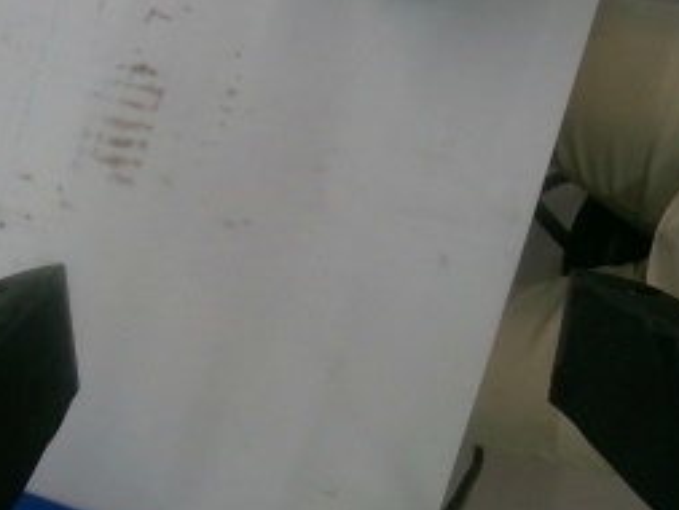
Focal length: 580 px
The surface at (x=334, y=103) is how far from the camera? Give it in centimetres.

33.6 cm or so.

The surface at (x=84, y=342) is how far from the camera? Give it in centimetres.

32.3 cm or so.

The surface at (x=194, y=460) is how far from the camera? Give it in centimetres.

32.6 cm or so.

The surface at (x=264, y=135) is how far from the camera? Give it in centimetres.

33.3 cm or so.

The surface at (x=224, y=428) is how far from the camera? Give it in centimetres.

32.7 cm or so.

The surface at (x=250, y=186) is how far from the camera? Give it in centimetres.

33.2 cm or so.

